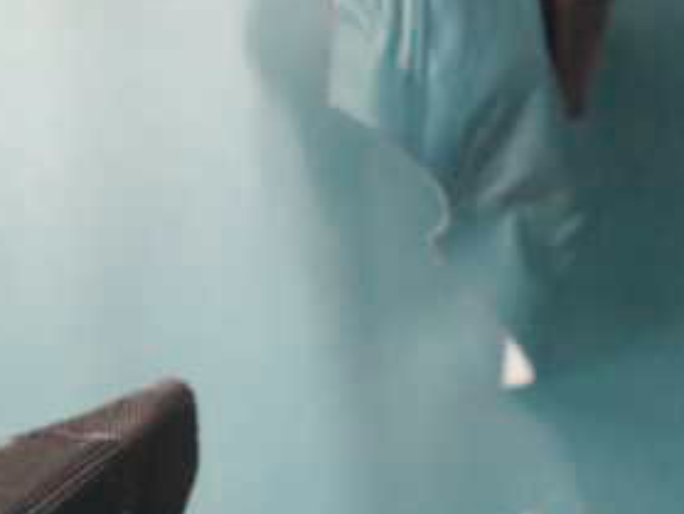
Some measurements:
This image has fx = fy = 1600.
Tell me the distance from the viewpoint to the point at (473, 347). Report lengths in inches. I'd say 14.0 in.
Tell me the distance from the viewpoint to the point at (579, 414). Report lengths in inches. I'd say 13.7 in.
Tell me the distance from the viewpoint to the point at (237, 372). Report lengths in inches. I'd say 14.1 in.
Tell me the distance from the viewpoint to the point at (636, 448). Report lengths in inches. I'd say 13.6 in.
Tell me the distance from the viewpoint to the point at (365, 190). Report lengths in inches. I'd say 14.6 in.
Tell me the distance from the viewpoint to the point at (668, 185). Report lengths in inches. I'd say 14.3 in.
